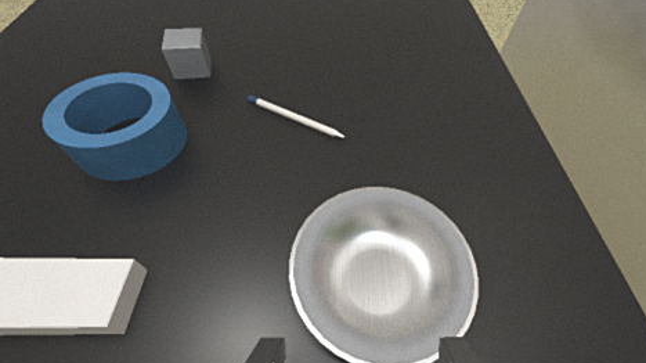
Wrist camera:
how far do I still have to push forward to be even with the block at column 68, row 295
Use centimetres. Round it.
Still 9 centimetres.
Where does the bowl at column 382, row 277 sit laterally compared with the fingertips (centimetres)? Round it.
Best guess: 2 centimetres to the right.
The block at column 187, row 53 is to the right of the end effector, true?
nope
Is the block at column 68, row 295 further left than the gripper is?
yep
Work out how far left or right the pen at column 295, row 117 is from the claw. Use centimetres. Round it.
Roughly 8 centimetres to the left.
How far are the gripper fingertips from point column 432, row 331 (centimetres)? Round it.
roughly 13 centimetres
